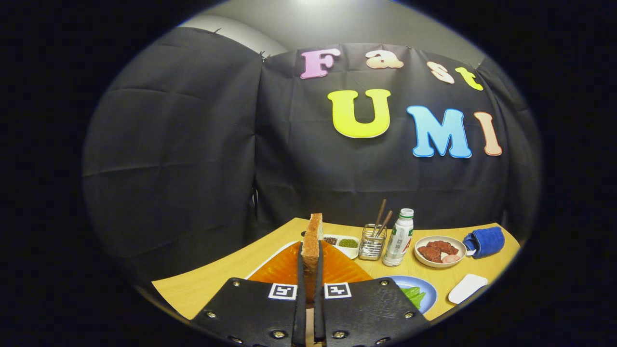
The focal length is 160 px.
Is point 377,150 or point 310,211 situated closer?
point 377,150

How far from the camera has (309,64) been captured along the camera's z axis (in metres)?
0.722

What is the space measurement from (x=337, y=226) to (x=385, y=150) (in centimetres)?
45.7

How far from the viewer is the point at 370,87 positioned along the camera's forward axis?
2.121ft

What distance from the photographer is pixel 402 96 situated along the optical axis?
59.6cm

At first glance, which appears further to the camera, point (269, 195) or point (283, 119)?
point (269, 195)

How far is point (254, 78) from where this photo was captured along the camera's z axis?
2.383 feet

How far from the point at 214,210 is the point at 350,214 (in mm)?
654

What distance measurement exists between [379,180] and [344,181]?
0.524 feet

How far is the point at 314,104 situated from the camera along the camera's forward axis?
727 millimetres

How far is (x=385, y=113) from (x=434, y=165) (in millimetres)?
375

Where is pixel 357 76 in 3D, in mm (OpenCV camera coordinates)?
(246, -629, 662)

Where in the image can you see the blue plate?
(430,289)

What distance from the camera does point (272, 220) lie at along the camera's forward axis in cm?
85.5

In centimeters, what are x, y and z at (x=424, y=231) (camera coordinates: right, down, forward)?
(48.8, 27.9, 50.0)

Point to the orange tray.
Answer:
(337,269)

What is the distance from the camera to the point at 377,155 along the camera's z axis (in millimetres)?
653

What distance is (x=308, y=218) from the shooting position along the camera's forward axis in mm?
773
